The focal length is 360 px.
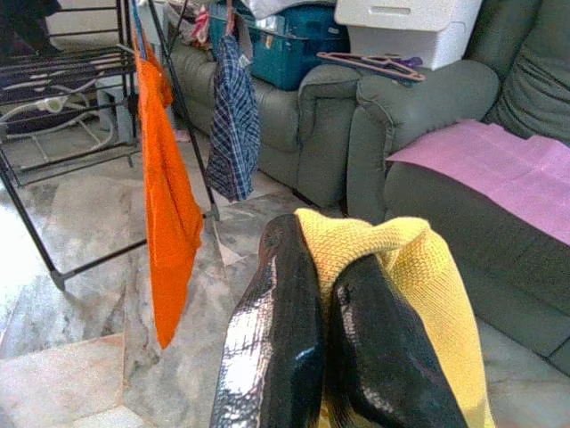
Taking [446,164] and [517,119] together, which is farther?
[517,119]

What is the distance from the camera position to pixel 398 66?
1.115 metres

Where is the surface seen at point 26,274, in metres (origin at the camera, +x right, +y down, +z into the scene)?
(-0.820, 0.188, 1.130)

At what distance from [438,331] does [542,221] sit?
34.07 inches

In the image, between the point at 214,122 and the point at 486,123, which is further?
the point at 486,123

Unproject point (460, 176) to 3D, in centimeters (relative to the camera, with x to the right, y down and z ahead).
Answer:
(42.2, -9.3, 88.8)

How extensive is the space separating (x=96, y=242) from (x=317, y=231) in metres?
1.359

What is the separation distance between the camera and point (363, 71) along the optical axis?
1127 mm

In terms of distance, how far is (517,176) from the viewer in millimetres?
925

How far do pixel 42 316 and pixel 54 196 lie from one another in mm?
620

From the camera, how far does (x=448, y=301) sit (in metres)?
0.095

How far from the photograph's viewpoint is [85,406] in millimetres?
832

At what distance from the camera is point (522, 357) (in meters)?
0.999

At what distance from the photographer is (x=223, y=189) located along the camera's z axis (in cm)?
79.4

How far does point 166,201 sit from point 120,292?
547 mm

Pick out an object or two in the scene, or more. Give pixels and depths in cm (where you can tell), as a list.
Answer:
- grey sofa [419,115]: 103.6 cm
- orange shirt [170,214]: 71.3 cm
- yellow knitted cloth [401,284]

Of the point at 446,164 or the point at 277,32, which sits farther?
the point at 277,32

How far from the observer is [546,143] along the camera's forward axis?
1.107m
